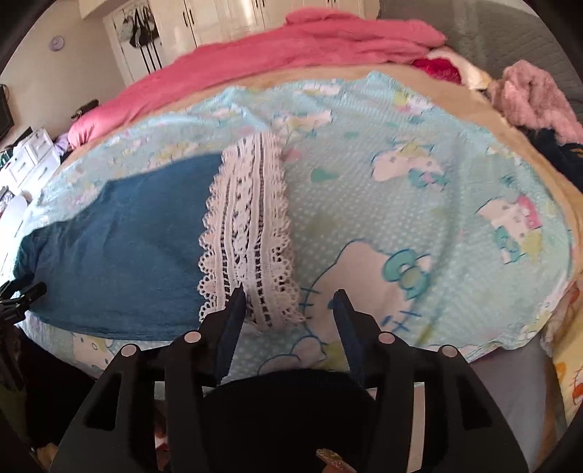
measured depth of the surface at [472, 262] = 0.13 metres.
farther from lens, the surface at [417, 246] or the surface at [276, 75] = The surface at [276, 75].
sensor-to-surface at [230, 277] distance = 0.14 metres.
